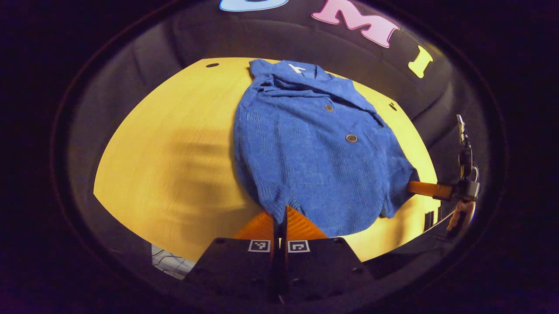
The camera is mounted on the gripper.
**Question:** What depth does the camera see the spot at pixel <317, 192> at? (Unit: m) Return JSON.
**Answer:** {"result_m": 0.194}

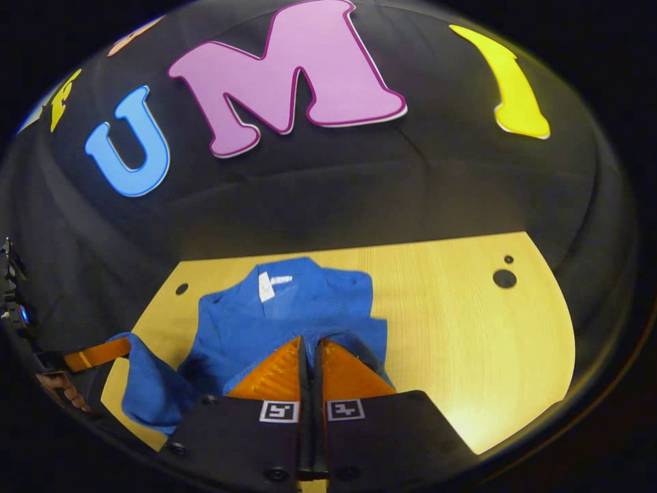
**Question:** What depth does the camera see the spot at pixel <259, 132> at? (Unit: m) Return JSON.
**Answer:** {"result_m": 0.329}

